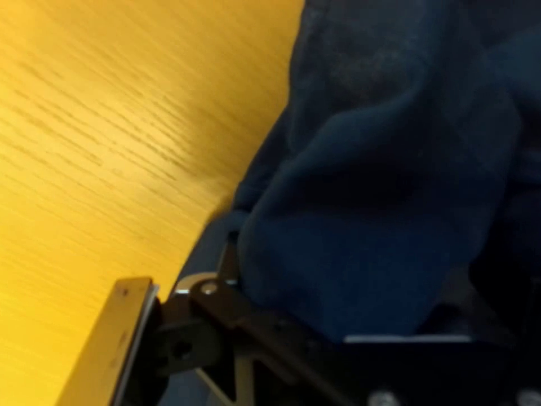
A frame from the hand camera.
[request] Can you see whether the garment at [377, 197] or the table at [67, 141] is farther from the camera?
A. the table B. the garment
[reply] A
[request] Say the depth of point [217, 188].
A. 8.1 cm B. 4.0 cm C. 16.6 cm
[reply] C
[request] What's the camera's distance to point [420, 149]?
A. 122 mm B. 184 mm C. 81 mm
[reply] A
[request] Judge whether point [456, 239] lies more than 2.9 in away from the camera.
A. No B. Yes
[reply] B
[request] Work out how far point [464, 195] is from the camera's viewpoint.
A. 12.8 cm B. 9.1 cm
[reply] A
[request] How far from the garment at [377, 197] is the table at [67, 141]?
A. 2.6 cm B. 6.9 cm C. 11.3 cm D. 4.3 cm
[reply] C
